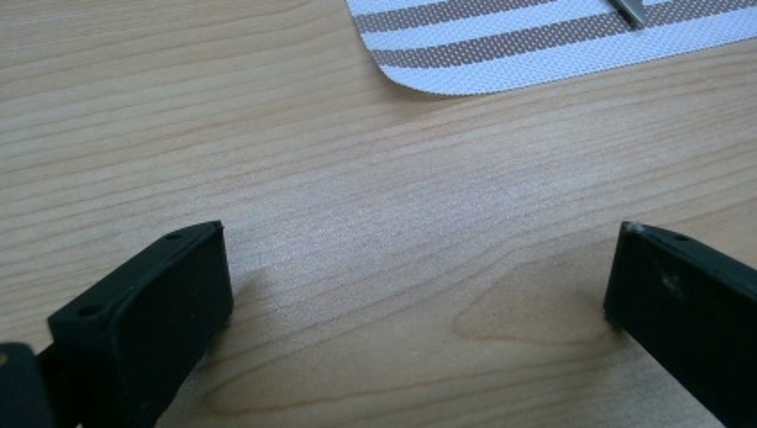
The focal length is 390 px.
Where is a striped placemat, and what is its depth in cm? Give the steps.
Position in the image: (452, 47)
Edge pixels: (366, 47), (707, 47)
Size in the image = 707 - 366 = 341 px
Real size ≈ 12.1 cm
Depth = focal length * real size / size in the image = 390 * 12.1 / 341 = 13.8 cm
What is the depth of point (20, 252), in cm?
10.4
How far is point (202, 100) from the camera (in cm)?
12.7
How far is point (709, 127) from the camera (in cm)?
12.2
